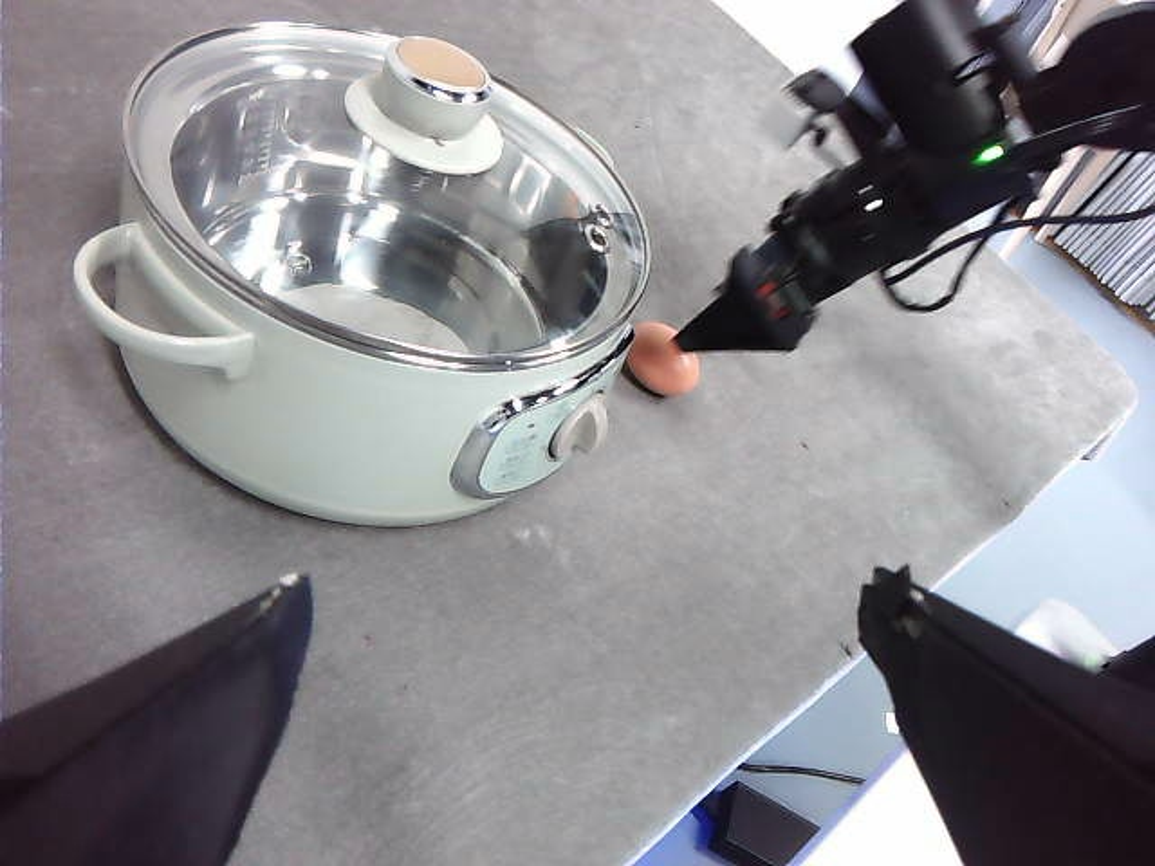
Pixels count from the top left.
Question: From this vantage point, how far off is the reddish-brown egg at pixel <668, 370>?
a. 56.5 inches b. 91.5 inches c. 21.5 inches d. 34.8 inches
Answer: c

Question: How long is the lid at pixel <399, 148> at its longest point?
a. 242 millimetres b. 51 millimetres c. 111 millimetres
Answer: a

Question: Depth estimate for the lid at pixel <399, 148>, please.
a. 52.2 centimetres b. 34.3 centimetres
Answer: b

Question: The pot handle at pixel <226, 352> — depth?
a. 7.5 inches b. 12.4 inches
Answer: b

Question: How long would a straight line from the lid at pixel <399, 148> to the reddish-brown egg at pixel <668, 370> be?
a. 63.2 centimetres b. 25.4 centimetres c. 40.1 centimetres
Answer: b

